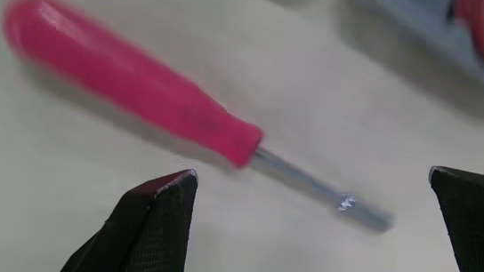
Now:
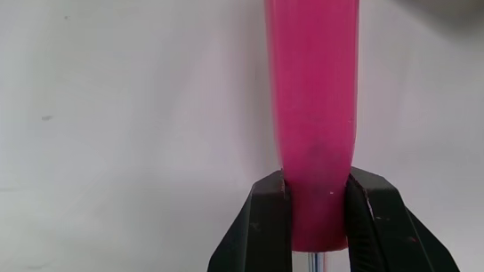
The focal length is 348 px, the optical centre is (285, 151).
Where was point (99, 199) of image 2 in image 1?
out of view
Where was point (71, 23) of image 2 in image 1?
out of view
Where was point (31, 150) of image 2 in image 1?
out of view
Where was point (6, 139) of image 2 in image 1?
out of view
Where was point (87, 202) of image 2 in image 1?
out of view
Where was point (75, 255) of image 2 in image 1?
out of view
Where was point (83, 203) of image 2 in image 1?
out of view
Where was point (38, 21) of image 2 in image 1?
out of view
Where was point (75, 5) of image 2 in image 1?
out of view
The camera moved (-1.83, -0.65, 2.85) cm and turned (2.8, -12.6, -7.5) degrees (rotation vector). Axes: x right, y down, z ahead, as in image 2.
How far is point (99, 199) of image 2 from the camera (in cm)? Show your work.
Match in image 1: out of view, so can't triangulate
Estimated depth ≈ 10.5 cm
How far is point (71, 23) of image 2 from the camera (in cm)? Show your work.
Match in image 1: out of view, so can't triangulate
Estimated depth ≈ 9.4 cm
